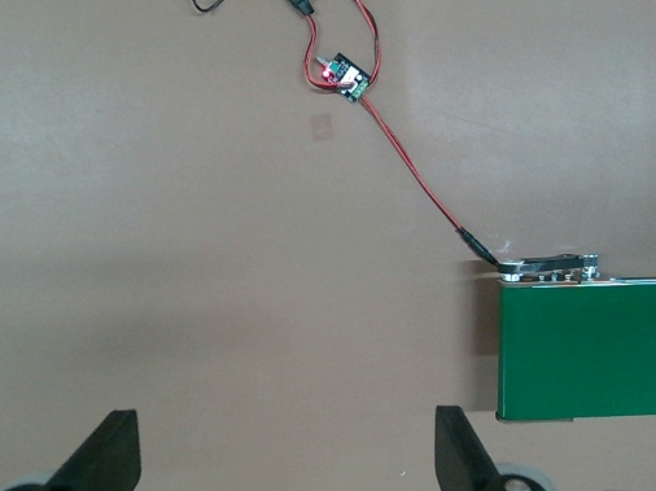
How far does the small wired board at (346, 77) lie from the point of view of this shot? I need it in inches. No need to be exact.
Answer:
About 22 in
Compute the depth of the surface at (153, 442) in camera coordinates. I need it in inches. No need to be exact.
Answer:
About 24 in
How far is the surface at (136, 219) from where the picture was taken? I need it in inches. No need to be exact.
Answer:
About 23 in
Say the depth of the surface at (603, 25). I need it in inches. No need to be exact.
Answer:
About 23 in
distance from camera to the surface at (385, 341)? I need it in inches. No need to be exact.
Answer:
About 24 in
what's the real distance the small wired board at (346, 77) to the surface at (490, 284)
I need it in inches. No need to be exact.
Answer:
About 12 in
